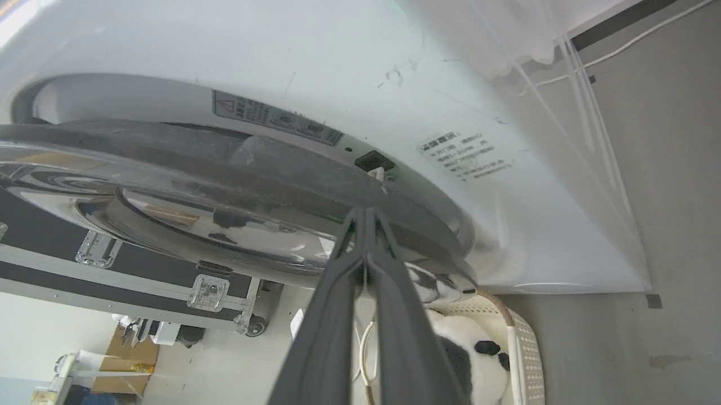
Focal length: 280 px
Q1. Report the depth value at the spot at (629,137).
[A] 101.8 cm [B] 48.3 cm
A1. [B] 48.3 cm

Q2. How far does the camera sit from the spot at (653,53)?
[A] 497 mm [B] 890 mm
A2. [A] 497 mm

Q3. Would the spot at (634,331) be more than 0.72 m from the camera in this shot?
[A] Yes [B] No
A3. [B] No

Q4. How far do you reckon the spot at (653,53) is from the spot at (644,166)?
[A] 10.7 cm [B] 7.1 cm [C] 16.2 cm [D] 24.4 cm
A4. [D] 24.4 cm

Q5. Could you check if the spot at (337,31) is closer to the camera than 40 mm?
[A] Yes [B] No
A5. [B] No

